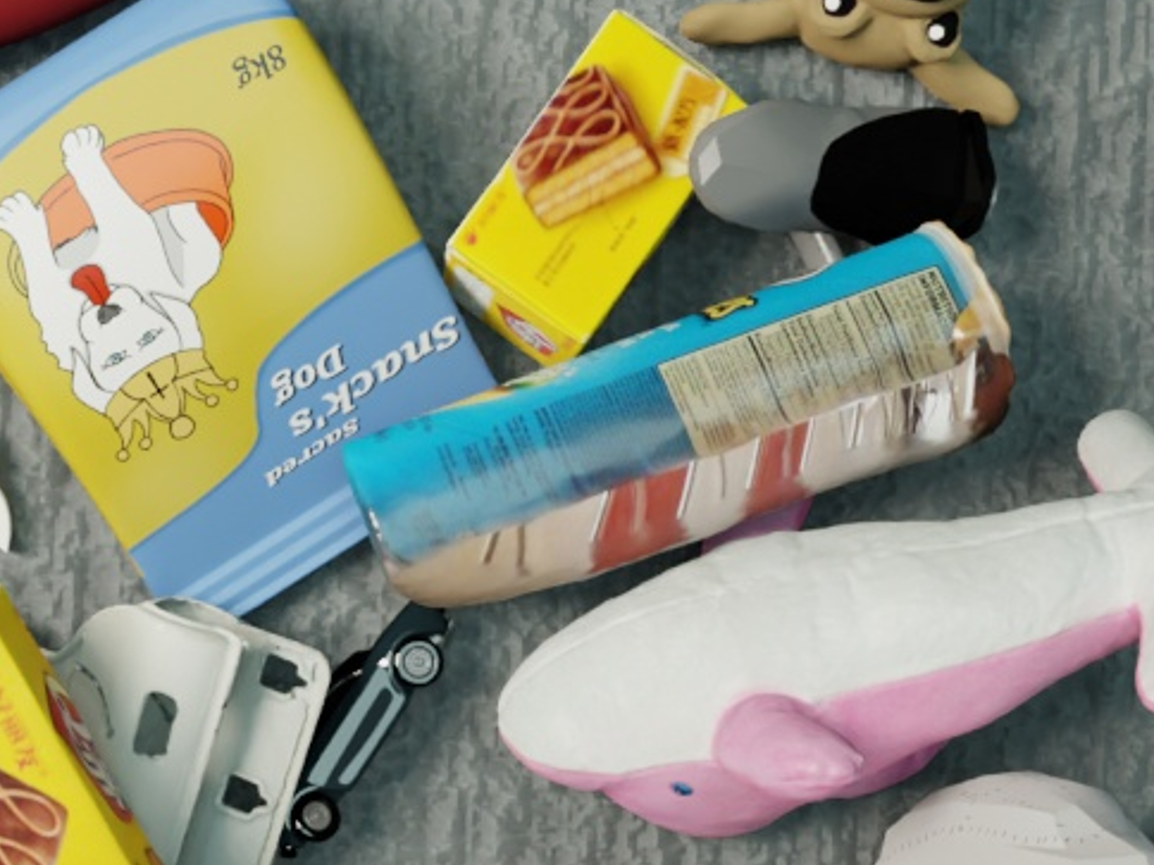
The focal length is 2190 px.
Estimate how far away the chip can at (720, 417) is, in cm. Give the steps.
Opposite edges: (373, 544), (1004, 312)
Physical size across the view ≈ 23.9 cm
Size in pixels = √((1004 − 373)² + (544 − 312)²) = 672 px
Depth = focal length × physical size / size in pixels = 2190 × 23.9 / 672 = 77.9 cm
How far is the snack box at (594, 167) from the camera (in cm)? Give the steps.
Opposite edges: (685, 51), (490, 328)
Physical size across the view ≈ 12.4 cm
Size in pixels = √((685 − 490)² + (328 − 51)²) = 339 px
Depth = focal length × physical size / size in pixels = 2190 × 12.4 / 339 = 80.1 cm
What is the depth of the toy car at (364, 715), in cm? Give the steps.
Opposite edges: (440, 609), (279, 854)
Physical size across the view ≈ 11.1 cm
Size in pixels = √((440 − 279)² + (854 − 609)²) = 293 px
Depth = focal length × physical size / size in pixels = 2190 × 11.1 / 293 = 83.0 cm
